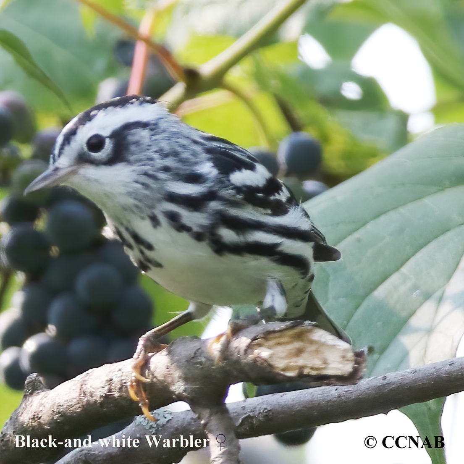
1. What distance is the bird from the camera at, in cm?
21.2
